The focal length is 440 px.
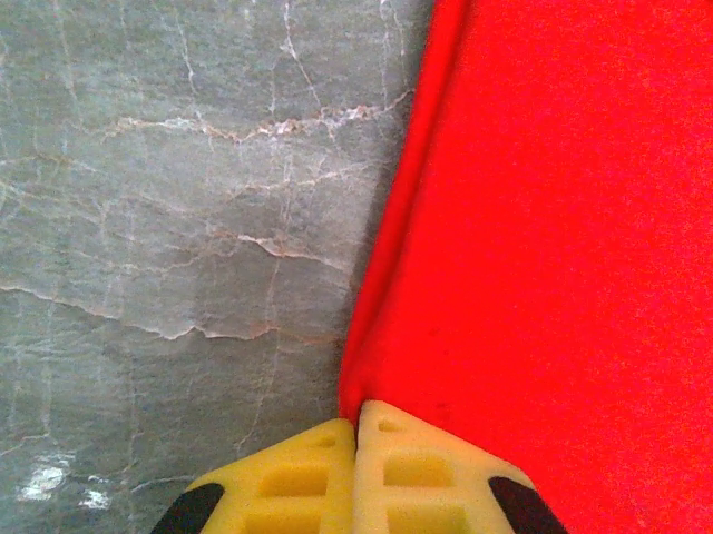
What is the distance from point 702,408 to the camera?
11.7 centimetres

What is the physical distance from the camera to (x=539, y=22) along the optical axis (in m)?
0.10

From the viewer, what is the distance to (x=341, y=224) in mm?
98

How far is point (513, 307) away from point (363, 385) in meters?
0.04

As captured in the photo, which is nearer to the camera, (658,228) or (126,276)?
(126,276)

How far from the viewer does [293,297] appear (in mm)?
96

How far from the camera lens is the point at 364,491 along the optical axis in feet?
0.20

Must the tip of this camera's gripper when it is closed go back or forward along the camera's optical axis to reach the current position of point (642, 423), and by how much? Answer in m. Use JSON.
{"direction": "forward", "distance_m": 0.021}

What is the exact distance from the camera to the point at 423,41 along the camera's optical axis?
0.10 metres

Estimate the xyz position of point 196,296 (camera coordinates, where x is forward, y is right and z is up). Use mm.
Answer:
(92, -32, -6)

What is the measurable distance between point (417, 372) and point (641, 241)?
68mm

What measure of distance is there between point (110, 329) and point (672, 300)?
136mm

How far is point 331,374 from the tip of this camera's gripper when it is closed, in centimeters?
1.3

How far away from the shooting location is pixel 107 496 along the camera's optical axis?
3.55 inches

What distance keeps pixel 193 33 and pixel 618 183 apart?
0.347 ft

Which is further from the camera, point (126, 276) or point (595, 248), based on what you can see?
point (595, 248)

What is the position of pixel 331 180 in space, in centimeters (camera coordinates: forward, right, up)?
(9.7, -0.4, 1.9)

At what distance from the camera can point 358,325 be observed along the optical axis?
0.10m

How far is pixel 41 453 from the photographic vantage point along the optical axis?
8.7 cm

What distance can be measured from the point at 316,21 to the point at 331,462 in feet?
0.29

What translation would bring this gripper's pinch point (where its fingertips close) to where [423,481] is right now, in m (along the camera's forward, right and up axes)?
(-0.022, 0.011, 0.000)

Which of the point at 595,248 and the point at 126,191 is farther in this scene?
the point at 595,248

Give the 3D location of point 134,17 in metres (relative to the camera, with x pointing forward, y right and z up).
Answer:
(0.087, -0.043, 0.050)

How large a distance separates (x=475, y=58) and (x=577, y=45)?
0.03 metres

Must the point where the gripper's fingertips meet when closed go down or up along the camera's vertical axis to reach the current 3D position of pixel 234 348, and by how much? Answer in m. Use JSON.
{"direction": "up", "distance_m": 0.017}
